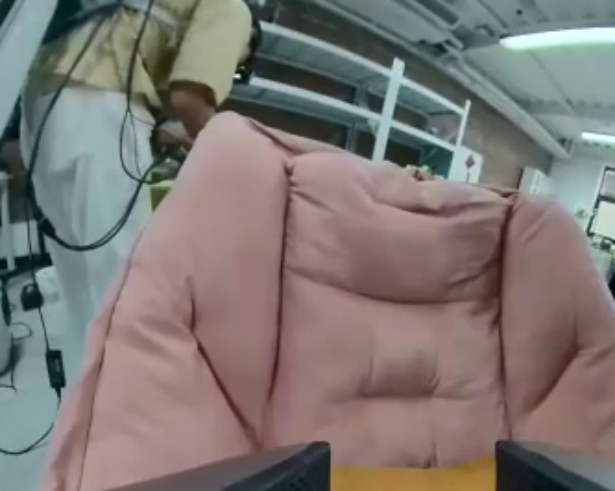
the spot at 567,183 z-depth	13.3 feet
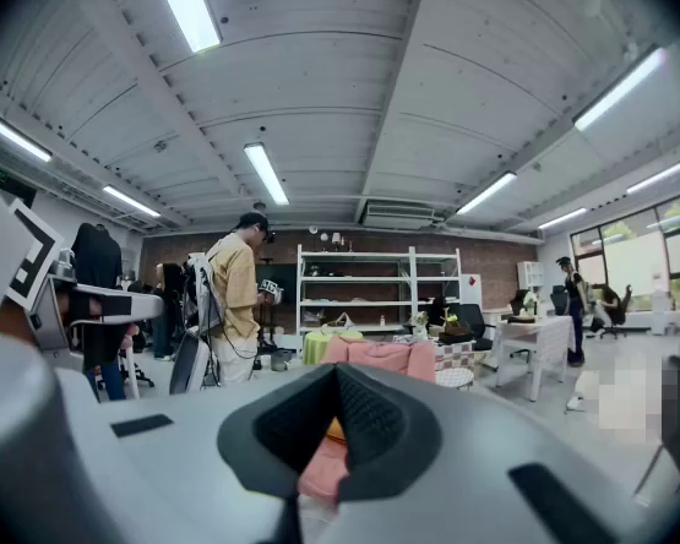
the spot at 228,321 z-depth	3.0 feet
